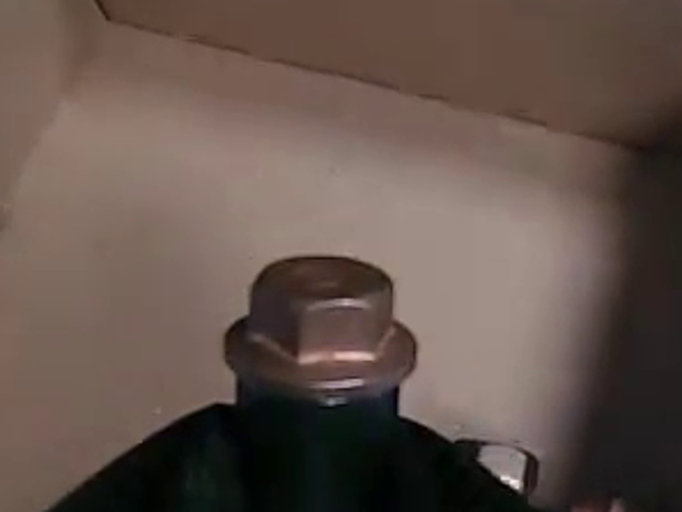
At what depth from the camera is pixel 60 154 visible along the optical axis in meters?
0.223

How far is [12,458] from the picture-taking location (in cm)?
19.7

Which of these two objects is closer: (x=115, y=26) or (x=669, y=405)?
(x=669, y=405)

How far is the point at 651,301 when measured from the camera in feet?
0.647

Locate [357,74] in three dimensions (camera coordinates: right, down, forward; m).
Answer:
(0.003, -0.038, 0.221)

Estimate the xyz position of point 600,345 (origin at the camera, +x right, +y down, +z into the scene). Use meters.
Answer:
(0.049, 0.017, 0.195)

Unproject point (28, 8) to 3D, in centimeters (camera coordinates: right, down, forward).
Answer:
(-6.2, -4.9, 20.8)

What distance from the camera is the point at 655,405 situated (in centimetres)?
18.8

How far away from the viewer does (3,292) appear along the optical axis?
211 millimetres

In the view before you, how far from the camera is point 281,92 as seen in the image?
0.223 metres

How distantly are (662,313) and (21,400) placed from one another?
0.124m

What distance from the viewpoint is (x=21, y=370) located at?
0.669ft

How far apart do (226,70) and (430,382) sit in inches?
3.26

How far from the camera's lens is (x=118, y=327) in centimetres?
20.6

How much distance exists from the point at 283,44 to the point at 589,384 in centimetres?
9.4

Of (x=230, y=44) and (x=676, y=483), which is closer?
(x=676, y=483)

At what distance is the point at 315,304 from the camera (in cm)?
12.1

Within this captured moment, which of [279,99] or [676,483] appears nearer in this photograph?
[676,483]

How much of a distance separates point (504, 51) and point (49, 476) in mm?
118

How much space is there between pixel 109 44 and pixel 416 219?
0.265ft

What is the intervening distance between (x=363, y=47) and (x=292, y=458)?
4.35 inches
